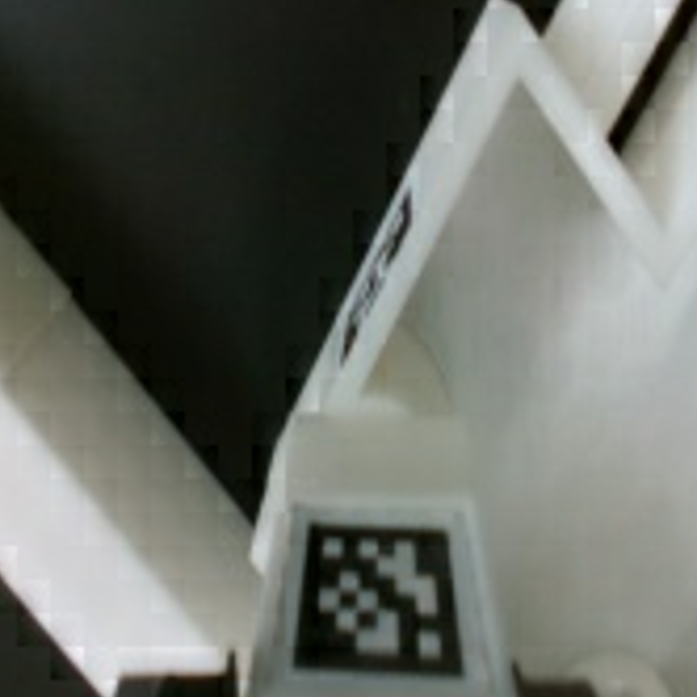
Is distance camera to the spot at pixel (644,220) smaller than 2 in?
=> No
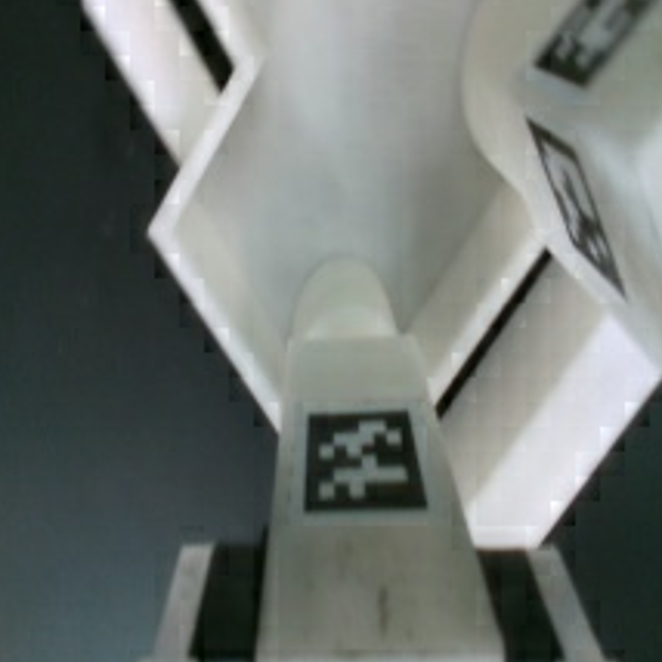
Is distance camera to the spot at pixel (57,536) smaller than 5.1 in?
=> No
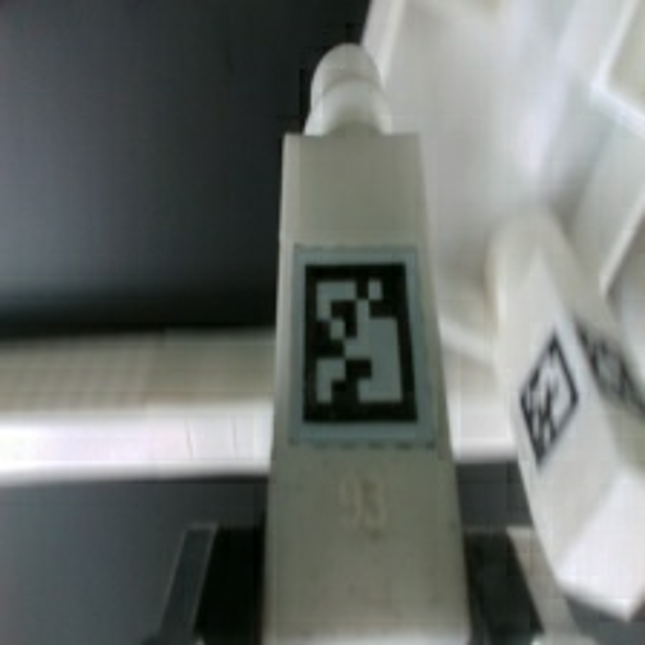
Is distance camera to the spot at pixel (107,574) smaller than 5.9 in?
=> No
